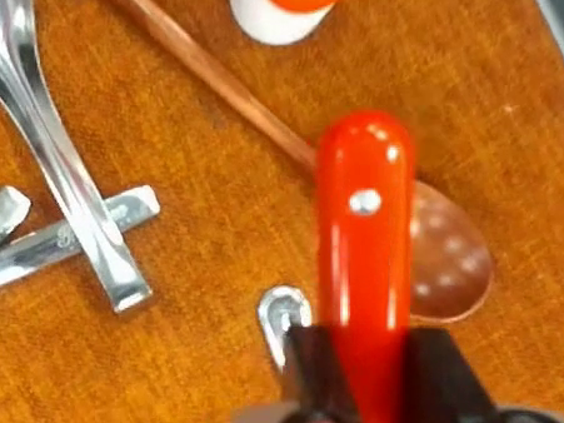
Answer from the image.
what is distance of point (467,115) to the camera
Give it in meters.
approximately 0.336 meters

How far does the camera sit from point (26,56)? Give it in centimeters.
approximately 30.6 centimeters

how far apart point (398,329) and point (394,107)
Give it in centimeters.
approximately 17.6 centimeters

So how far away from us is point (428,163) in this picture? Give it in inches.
approximately 13.1 inches

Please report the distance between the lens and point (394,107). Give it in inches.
approximately 13.1 inches

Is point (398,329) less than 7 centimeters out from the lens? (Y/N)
N

